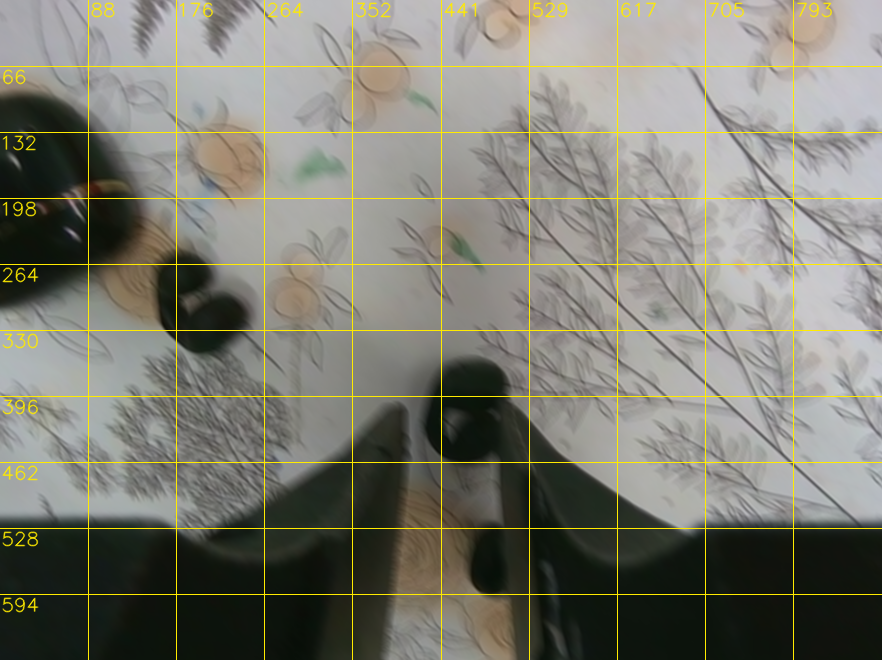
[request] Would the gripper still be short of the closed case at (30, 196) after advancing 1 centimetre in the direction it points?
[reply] yes
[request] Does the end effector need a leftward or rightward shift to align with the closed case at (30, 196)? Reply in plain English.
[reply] The answer is left.
